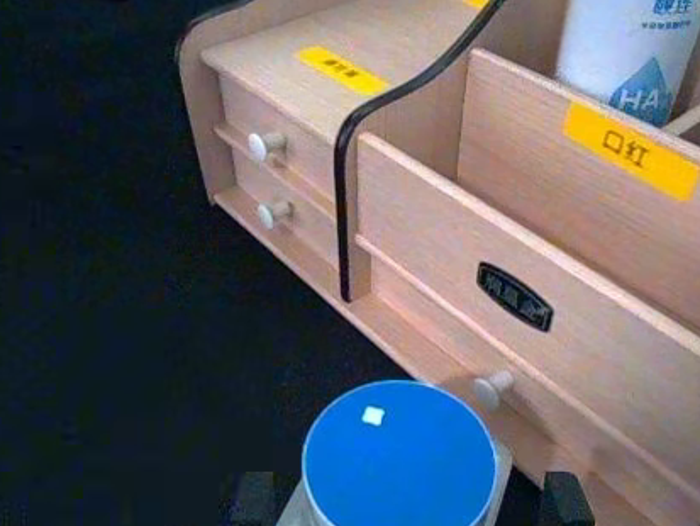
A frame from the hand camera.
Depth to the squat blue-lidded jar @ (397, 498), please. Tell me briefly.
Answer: Around 173 mm.
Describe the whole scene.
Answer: A light wooden desktop organiser with small drawers and open compartments stands on a black surface. Yellow labels are stuck on it, and a white bottle with blue printing stands in a compartment at the back. In front, at the bottom of the picture, is a round object with a flat blue top, near the dark tips of a gripper.
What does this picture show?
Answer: It shows a wooden organiser with drawers on a black surface, with a blue-topped round container in front of it and a white bottle inside it.
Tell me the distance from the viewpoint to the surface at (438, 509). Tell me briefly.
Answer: Looks like 169 mm.
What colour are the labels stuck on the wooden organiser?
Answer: The labels are yellow.
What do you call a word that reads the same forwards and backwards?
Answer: A palindrome
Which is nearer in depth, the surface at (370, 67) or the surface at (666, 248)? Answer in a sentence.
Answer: The nearer one is the surface at (666, 248).
